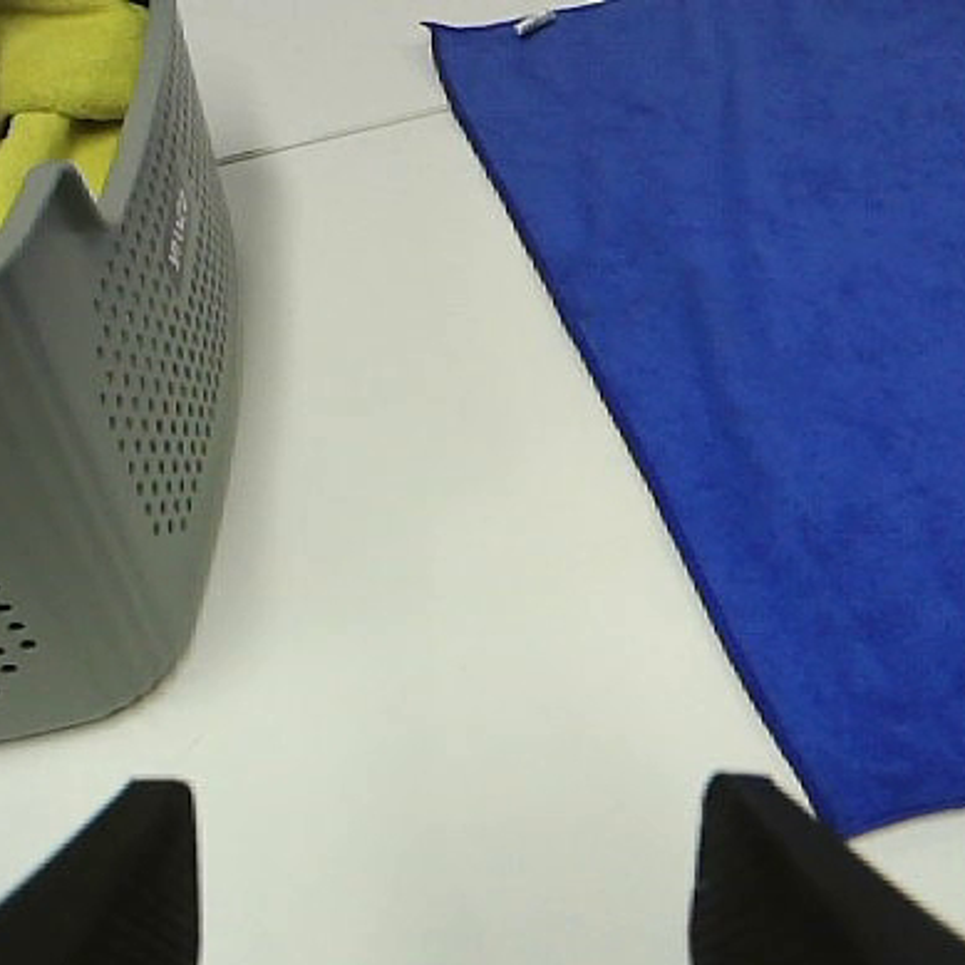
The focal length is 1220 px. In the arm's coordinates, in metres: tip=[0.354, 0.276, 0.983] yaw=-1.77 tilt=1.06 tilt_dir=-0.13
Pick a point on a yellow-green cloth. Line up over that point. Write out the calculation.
Yellow-green cloth: pixel (63, 85)
Where the gripper would land: below the image
Error right in the image: about -0.162 m
Error up in the image: about 0.396 m
Image right, in the arm's axes = (cos(yaw), sin(yaw)) = (cos(-1.77), sin(-1.77)) = (-0.198, -0.980)
Image up, in the arm's axes = (-sin(yaw), cos(yaw)) = (0.980, -0.198)
Move = error right * image right + error up * image up = -0.162 * (-0.198, -0.980) + 0.396 * (0.980, -0.198) = (0.420, 0.080) m
Goal = tip + move = (0.354, 0.276) + (0.420, 0.080) = (0.774, 0.356) m
Length of the move = sqrt(0.420^2 + 0.080^2) = 0.428 m
Lined up to begin with (within 0.02 m)? 0.428 >= 0.02, so no
